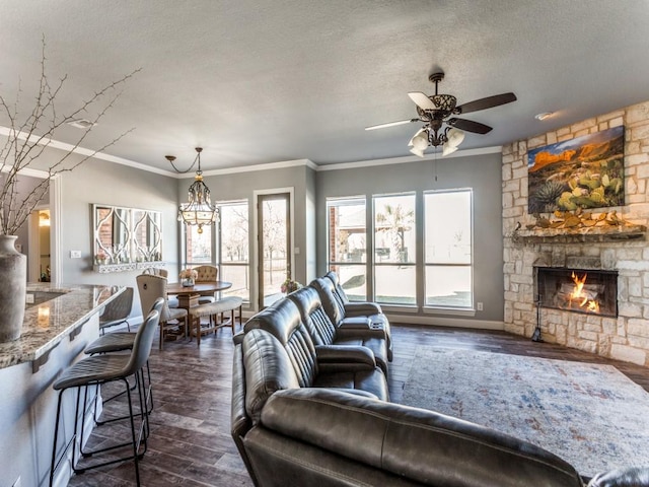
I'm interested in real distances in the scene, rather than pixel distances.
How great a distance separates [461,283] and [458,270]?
0.22 m

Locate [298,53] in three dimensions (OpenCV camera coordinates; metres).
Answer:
(-0.20, -1.47, 2.48)

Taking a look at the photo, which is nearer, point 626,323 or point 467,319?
point 626,323

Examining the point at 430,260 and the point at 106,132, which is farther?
the point at 430,260

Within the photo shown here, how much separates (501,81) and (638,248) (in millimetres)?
2588

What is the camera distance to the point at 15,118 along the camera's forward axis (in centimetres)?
349

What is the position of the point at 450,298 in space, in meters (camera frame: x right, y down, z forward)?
(2.14, 0.94, 5.44)

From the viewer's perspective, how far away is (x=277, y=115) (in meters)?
3.70

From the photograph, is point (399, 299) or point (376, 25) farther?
point (399, 299)

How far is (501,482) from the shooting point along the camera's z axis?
0.70 m

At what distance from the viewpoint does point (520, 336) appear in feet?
15.6

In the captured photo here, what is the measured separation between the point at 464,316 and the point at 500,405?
2660 millimetres

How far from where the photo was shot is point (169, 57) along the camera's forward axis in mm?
2508

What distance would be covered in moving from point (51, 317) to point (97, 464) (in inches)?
43.7

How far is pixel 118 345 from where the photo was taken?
2.30 m

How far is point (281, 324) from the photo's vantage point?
2.12 meters

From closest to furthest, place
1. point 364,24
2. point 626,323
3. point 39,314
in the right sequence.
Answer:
point 39,314, point 364,24, point 626,323

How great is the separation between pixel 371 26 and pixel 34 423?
3.09 m

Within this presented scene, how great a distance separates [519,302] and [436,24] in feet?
13.7

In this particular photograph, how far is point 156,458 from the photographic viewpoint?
7.09 ft

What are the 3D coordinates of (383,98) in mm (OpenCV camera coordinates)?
(609, -1484, 3299)

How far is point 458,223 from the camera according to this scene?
538 centimetres

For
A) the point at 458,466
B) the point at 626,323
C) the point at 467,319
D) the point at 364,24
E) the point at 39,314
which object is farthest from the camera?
the point at 467,319
